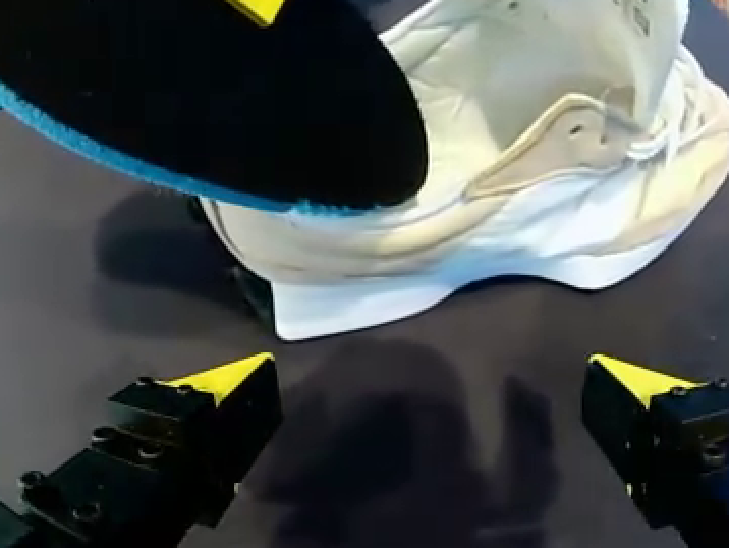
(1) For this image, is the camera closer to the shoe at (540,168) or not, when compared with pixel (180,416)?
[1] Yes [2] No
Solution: [2]
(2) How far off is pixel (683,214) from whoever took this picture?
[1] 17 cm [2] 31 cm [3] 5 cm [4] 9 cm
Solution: [1]
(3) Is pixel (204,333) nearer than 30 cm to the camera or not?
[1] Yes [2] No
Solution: [1]
